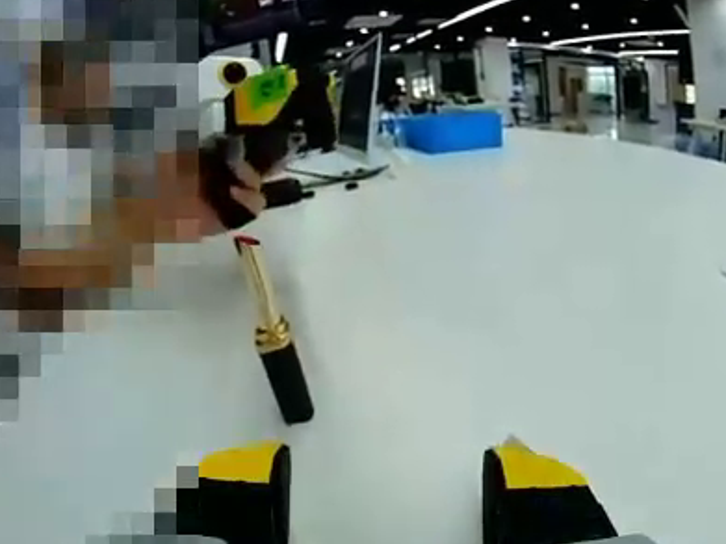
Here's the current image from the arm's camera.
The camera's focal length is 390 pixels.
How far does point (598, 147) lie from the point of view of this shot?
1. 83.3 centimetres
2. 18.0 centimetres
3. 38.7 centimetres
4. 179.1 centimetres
1

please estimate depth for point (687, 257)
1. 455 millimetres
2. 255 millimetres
2

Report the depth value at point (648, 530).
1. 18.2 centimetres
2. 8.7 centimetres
2

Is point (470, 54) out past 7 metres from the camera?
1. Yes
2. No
2

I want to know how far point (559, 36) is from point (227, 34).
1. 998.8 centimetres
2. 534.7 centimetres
2

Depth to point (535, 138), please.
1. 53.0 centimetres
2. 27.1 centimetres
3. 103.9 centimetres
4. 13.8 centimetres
3

